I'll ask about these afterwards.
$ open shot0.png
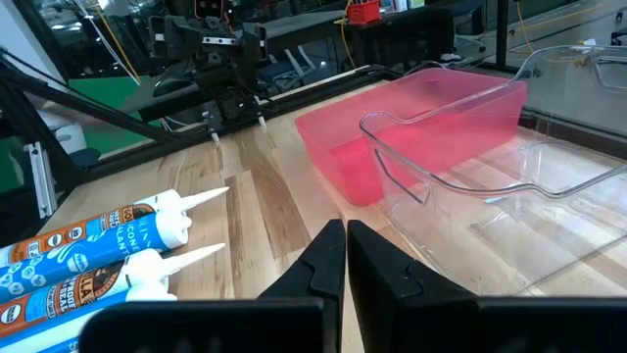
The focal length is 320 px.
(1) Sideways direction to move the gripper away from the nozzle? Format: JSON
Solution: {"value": "right"}
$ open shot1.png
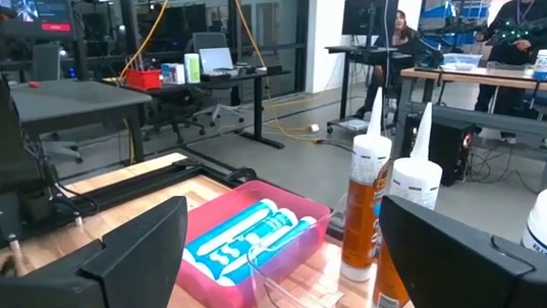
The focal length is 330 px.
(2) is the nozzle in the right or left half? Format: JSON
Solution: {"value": "right"}
